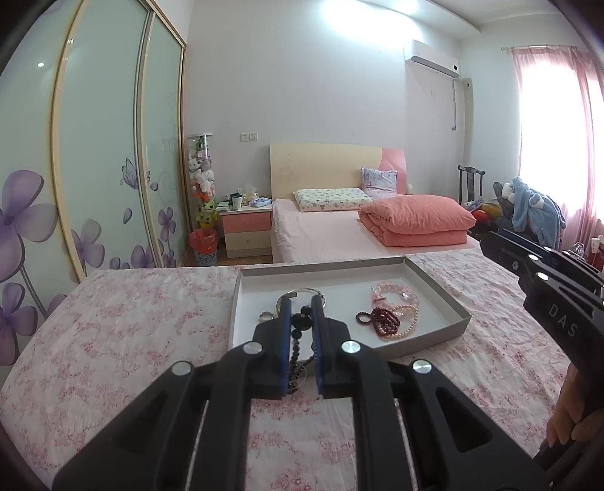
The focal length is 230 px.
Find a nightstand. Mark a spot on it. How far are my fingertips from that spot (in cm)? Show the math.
Where the fingertips would meet: pixel (300, 306), depth ≈ 13.1 cm
Nightstand: pixel (246, 227), depth ≈ 204.3 cm
Ahead = object depth - fingertip depth = 204.3 - 13.1 = 191.2 cm
Right of the fingertips ≈ -49.2 cm
Down from the fingertips ≈ -20.5 cm
Total distance = √(ahead² + right² + down²) = √(191.2² + (-49.2)² + (-20.5)²) = 198.5 cm
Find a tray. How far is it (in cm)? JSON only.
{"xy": [344, 283], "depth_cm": 41.2}
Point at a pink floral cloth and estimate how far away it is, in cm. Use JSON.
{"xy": [124, 326], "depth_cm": 27.9}
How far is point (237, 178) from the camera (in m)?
2.20
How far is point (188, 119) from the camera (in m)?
1.86
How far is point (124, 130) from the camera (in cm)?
96.0
